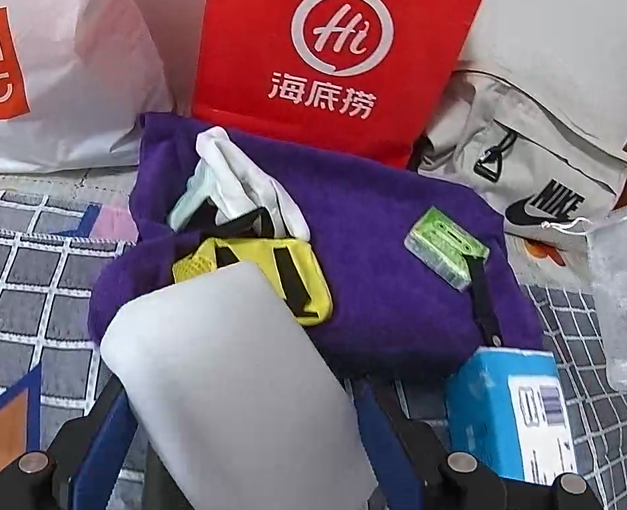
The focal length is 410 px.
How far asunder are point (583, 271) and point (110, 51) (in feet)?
2.079

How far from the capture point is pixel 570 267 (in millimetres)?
507

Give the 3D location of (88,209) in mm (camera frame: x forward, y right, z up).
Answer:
(296, -180, 39)

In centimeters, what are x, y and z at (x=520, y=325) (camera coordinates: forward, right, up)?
(33.1, 18.7, -5.9)

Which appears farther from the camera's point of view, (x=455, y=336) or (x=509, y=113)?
(x=509, y=113)

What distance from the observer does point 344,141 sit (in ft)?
1.283

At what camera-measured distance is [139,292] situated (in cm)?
22.8

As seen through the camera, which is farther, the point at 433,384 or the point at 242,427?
the point at 433,384

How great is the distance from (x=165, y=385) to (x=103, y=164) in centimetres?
28.5

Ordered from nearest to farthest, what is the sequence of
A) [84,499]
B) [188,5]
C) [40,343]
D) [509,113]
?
[84,499] → [40,343] → [188,5] → [509,113]

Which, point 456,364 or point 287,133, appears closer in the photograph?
point 456,364

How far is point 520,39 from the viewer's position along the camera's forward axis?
436 mm

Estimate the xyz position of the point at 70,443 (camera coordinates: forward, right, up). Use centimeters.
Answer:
(7.0, -5.1, -4.1)

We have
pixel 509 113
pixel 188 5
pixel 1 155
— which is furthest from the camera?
pixel 509 113

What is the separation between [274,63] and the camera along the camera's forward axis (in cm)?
32.4

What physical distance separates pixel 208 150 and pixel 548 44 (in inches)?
19.20

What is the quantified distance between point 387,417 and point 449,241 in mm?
303

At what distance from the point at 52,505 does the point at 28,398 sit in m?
0.186

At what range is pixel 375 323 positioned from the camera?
12.30 inches

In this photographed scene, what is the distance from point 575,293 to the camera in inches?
18.24

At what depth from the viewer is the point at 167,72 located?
0.369 m

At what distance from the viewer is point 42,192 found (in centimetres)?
28.8

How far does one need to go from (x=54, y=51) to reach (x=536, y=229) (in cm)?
53.2
